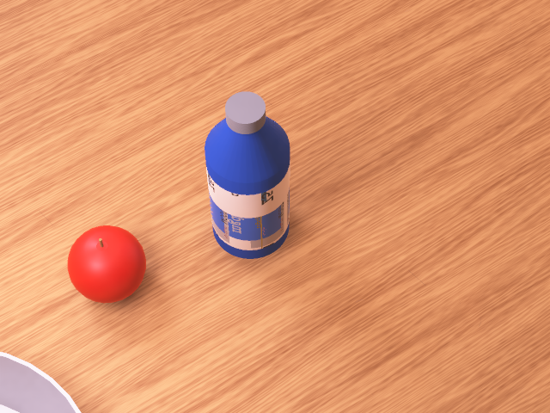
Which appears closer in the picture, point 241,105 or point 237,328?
point 241,105

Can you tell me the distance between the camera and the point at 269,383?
888 mm

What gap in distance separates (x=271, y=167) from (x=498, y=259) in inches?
8.97

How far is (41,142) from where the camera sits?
101.5 centimetres

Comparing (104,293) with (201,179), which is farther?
(201,179)

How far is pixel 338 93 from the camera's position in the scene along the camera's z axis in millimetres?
1043

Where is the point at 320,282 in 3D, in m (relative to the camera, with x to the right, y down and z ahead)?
(0.039, 0.064, 0.936)

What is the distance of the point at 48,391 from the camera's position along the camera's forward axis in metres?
0.846

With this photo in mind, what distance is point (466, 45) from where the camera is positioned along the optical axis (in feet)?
3.520

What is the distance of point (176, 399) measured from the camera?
34.71 inches

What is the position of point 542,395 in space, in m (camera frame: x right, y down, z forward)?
(0.212, 0.149, 0.882)

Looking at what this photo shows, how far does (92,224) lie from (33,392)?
17.2 cm

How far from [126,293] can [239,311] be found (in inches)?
3.71

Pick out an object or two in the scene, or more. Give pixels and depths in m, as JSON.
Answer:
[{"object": "bottle", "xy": [248, 179], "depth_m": 0.848}]

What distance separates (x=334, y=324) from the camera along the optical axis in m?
0.915

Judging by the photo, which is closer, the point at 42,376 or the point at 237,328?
the point at 42,376

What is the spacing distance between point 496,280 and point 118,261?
1.035 feet

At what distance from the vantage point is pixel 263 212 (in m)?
0.890
